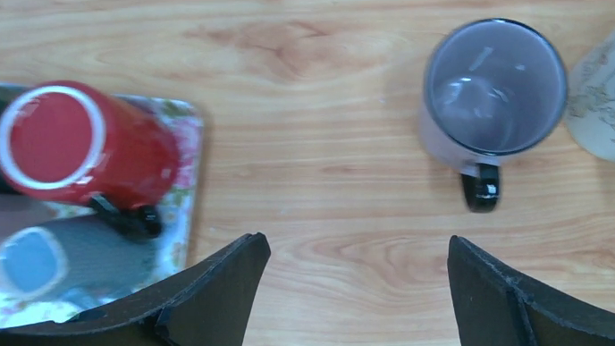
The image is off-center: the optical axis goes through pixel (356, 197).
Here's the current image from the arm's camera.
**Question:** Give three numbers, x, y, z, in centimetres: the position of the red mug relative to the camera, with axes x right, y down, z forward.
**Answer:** -17.6, -3.1, 24.8

